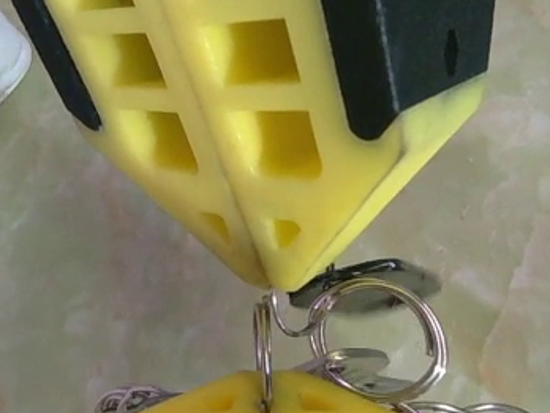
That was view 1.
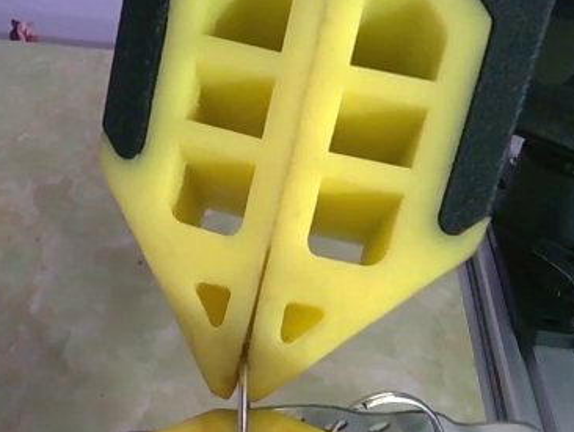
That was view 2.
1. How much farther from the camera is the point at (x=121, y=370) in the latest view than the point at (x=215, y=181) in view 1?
228 millimetres
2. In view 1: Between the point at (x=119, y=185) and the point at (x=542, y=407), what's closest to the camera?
the point at (x=542, y=407)
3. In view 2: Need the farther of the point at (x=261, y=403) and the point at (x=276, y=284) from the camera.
the point at (x=261, y=403)
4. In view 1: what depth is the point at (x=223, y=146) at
76 millimetres
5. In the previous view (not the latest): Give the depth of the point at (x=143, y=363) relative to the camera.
310 millimetres
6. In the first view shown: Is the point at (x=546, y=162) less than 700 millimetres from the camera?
yes
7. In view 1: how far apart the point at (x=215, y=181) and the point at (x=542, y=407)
220 millimetres
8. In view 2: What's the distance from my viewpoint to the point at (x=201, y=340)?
82 millimetres
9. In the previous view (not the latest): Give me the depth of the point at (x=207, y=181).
83 millimetres
